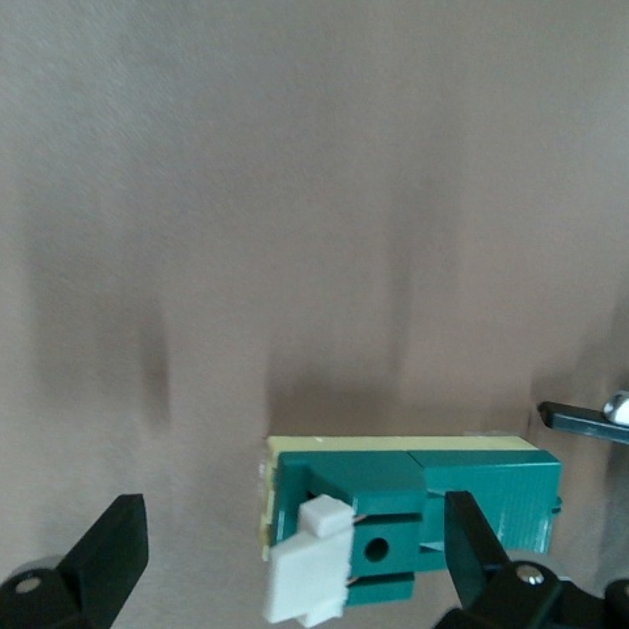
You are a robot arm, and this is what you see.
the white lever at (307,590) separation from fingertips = 2.6 centimeters
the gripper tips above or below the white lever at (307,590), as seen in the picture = above
